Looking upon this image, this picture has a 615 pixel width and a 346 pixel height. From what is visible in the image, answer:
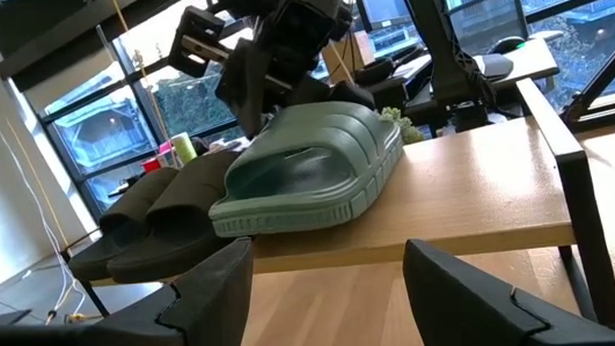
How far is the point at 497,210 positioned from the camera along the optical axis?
0.213 metres

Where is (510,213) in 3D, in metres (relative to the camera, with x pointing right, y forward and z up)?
(0.110, 0.205, -0.022)

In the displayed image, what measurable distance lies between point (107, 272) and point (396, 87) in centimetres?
92.5

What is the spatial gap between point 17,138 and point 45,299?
173.1cm

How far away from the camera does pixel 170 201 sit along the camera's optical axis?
0.288 metres

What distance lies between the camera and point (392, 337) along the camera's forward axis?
13.60 inches

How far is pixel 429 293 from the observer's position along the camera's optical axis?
0.089 m

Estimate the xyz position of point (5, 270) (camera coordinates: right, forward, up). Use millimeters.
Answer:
(-3101, 3681, -996)

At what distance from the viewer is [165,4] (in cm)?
335.7

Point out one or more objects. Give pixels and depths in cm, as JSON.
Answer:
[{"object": "slide", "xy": [313, 164], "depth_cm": 24.8}]

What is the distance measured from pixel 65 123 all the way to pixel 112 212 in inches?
173.22

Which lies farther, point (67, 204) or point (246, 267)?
point (67, 204)

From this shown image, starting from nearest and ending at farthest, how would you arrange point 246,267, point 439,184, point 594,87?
point 246,267 < point 439,184 < point 594,87

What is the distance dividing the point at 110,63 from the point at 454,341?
4200 millimetres

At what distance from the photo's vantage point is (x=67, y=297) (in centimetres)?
331.3

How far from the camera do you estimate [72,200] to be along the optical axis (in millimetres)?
4221

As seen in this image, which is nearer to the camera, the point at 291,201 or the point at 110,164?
the point at 291,201

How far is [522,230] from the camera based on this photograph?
18.9 centimetres
